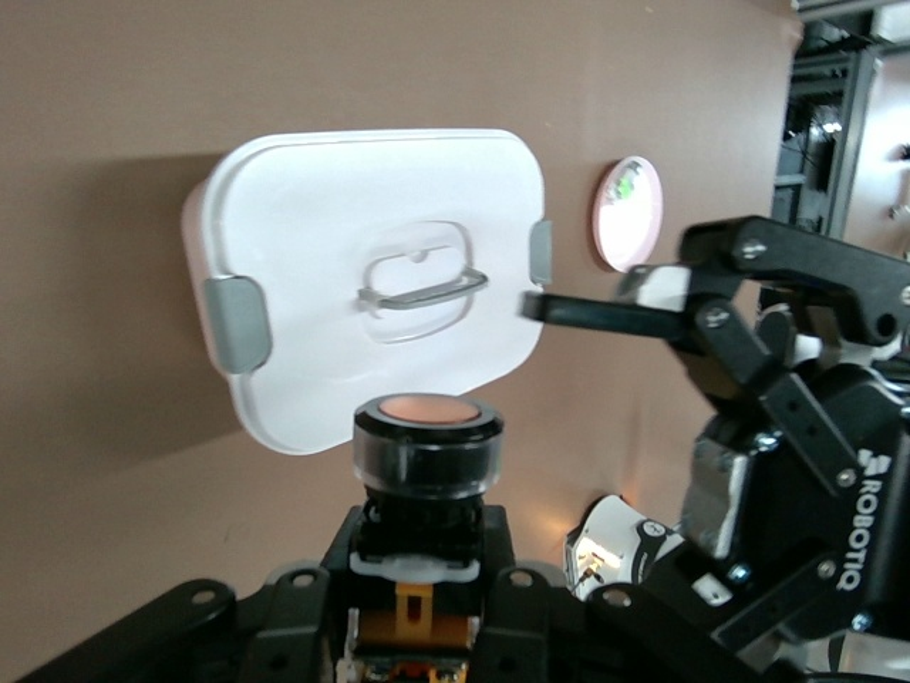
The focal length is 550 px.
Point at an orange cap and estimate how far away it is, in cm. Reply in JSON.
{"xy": [427, 410], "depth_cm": 13.6}
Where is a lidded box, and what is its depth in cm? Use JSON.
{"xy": [356, 185], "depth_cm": 40.4}
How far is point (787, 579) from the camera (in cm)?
18.3
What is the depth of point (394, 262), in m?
0.441
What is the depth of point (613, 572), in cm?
97.7
